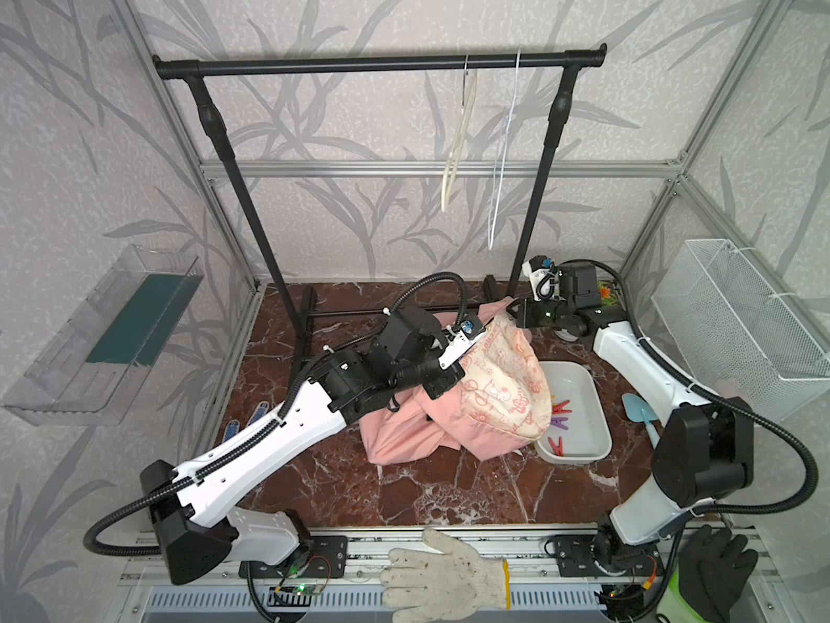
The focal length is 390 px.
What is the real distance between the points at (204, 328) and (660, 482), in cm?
103.6
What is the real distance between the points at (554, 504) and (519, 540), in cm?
10.4
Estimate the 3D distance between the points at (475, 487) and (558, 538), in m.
0.184
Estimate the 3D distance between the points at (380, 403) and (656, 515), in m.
0.432
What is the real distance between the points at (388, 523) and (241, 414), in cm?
44.5
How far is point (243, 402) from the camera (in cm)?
97.1
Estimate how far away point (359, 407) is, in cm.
46.5
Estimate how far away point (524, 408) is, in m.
0.768
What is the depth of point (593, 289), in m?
0.681
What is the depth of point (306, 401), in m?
0.454
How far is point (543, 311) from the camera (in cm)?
76.7
